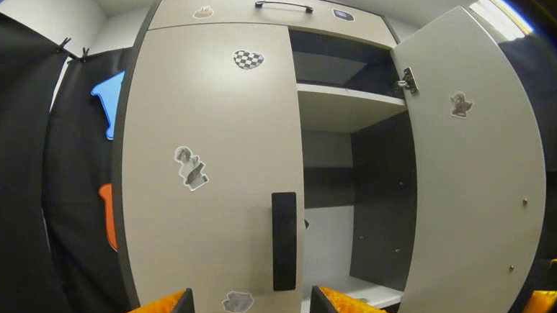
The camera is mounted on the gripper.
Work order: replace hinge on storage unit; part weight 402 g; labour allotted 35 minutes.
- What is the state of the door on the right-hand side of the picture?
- Open
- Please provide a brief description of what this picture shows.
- The picture shows a tall beige cabinet decorated with small stickers, with its right-hand door ajar to reveal interior shelving and dark material hanging to its left.
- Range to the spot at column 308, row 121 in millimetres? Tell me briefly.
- 531 mm or so.
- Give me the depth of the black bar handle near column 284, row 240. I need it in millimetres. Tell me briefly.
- About 258 mm.
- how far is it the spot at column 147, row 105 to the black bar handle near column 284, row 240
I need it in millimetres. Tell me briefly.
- Looks like 277 mm.
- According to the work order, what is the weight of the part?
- The part weighs 402 g.
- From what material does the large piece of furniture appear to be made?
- Wood or laminated board
